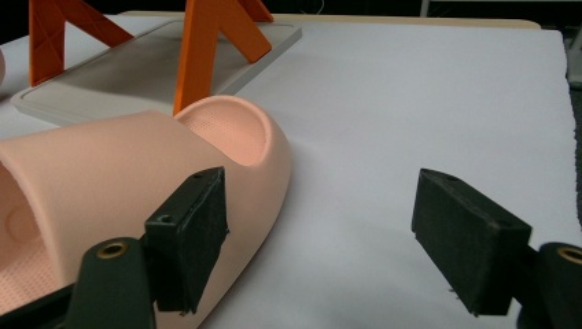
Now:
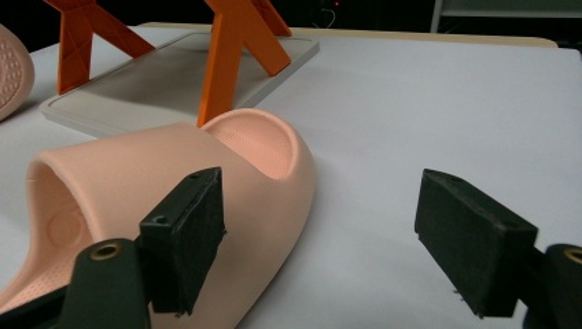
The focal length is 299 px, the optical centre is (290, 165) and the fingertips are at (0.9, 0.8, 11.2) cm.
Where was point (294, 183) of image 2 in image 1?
[266, 170]
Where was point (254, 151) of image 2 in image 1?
[229, 139]
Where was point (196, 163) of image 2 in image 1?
[161, 152]
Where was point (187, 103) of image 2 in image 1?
[164, 92]
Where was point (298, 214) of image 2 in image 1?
[272, 201]
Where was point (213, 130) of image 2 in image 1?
[187, 119]
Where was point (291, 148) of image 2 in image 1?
[265, 135]
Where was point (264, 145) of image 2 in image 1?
[239, 133]
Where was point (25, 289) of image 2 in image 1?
out of view
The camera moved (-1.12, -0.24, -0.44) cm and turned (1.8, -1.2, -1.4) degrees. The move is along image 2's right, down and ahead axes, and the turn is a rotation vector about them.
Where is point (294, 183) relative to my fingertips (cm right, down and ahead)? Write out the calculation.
In image 1: (266, 170)
Lens distortion: small
Corrected for the turn = (266, 170) rotated by (-1.8, 1.2, 1.4) degrees = (272, 179)
Shift in x = 272 - 294 = -22 px
Pixels from centre = 272 - 290 = -18 px
Depth = (focal length * move right - pixels from centre * move ahead) / shift = (299 * (-1.12) - (-18) * (-0.44)) / (-22) = (-334.88 - 7.92) / (-22) = -342.8 / (-22) = 15.6 cm
Right of the camera = (x - centre x) * depth / focal length = (294 - 290) * 15.6 / 299 = 0.2 cm
Down from the camera = (y - centre y) * depth / focal length = (183 - 165) * 15.6 / 299 = 0.9 cm
From the fingertips = (right, down, depth) - fingertips = (0.2, 0.9, 15.6) - (0.9, 0.8, 11.2) = (-0.7, 0.1, 4.4) cm
If I closed now, would that point be between the fingertips? no
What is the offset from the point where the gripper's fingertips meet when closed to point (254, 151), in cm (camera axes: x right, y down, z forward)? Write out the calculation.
In image 1: (229, 139)
Lens distortion: small
Corrected for the turn = (229, 139) rotated by (-1.8, 1.2, 1.4) degrees = (236, 147)
Shift in x = 236 - 254 = -18 px
Pixels from centre = 236 - 290 = -54 px
Depth = (focal length * move right - pixels from centre * move ahead) / shift = (299 * (-1.12) - (-54) * (-0.44)) / (-18) = (-334.88 - 23.76) / (-18) = -358.64 / (-18) = 19.9 cm
Right of the camera = (x - centre x) * depth / focal length = (254 - 290) * 19.9 / 299 = -2.4 cm
Down from the camera = (y - centre y) * depth / focal length = (151 - 165) * 19.9 / 299 = -0.9 cm
From the fingertips = (right, down, depth) - fingertips = (-2.4, -0.9, 19.9) - (0.9, 0.8, 11.2) = (-3.3, -1.7, 8.7) cm
If I closed now, would that point be between the fingertips? no
